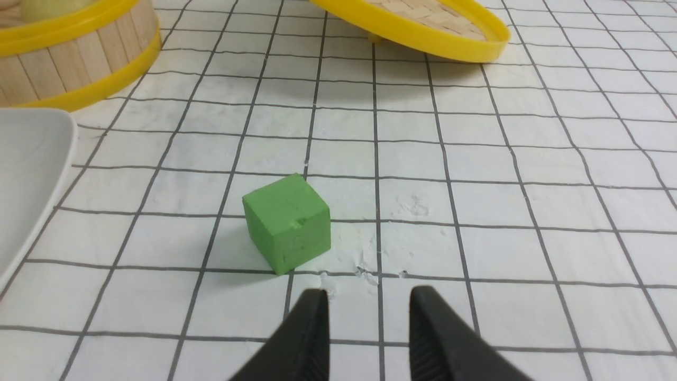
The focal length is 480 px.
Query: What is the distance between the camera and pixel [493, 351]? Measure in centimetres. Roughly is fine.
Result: 8 centimetres.
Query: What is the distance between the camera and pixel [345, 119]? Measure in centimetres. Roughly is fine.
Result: 37 centimetres.
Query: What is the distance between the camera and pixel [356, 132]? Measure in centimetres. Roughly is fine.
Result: 36 centimetres.
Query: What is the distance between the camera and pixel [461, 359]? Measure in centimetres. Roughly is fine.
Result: 8 centimetres.
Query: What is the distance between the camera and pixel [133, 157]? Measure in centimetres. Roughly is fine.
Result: 33 centimetres.
